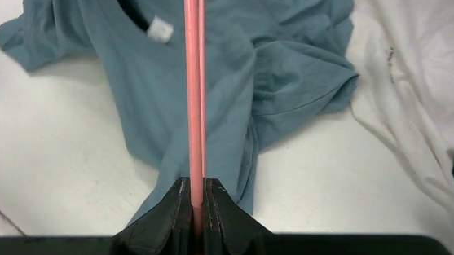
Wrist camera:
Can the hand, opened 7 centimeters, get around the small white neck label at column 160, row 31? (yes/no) Yes
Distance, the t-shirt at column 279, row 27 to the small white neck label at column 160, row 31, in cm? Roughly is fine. Roughly 16 centimeters.
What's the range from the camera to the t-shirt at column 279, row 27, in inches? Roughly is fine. 17 inches.
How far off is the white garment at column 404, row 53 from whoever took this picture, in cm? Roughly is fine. Looks like 42 centimeters.
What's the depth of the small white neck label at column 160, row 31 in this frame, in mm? About 432 millimeters from the camera.
